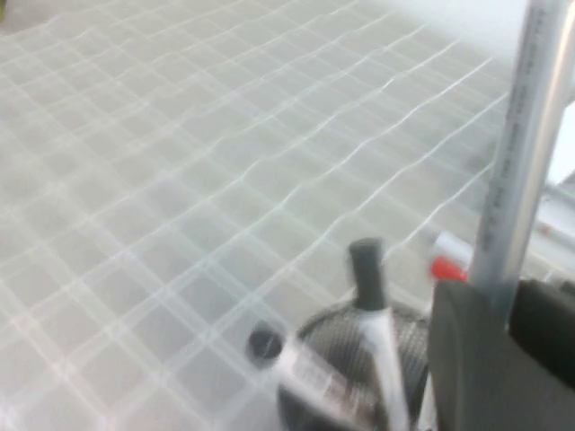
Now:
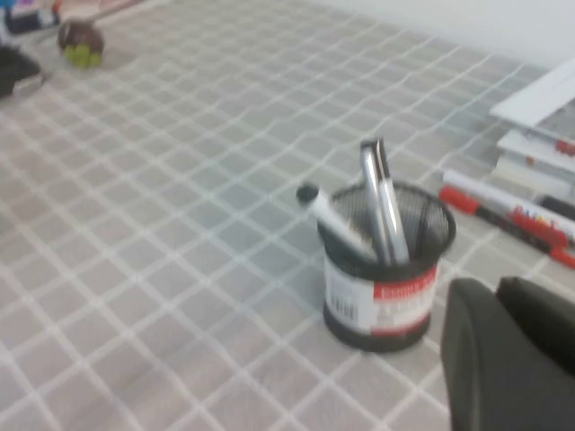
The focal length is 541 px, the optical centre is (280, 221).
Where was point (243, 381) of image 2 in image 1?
out of view
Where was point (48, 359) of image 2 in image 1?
out of view
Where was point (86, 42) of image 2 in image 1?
out of view
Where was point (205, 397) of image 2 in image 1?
out of view
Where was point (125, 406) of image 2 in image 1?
out of view
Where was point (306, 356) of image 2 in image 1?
out of view
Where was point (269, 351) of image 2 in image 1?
out of view
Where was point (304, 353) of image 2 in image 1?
out of view
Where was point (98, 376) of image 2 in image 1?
out of view
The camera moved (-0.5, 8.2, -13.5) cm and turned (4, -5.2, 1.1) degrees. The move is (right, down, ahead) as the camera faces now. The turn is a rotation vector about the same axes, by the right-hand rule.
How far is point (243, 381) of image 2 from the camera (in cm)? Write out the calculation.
Same point in image 1: out of view, so can't triangulate
Estimated depth ≈ 37.5 cm
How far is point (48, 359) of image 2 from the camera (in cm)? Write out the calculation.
Same point in image 1: out of view, so can't triangulate
Estimated depth ≈ 39.9 cm
